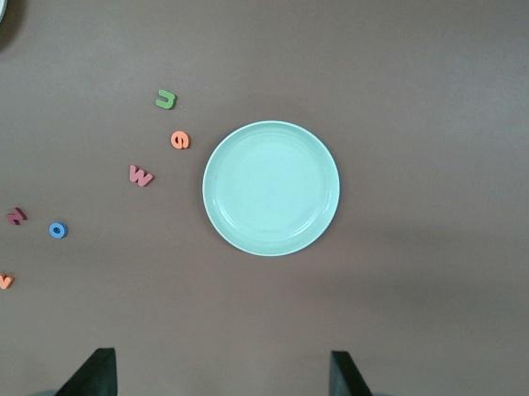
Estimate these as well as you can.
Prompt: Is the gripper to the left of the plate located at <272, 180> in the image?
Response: Yes

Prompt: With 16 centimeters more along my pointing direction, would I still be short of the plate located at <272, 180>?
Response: Yes

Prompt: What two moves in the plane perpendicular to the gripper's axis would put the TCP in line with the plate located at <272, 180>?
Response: Right: 4.7 centimeters, up: 8.4 centimeters

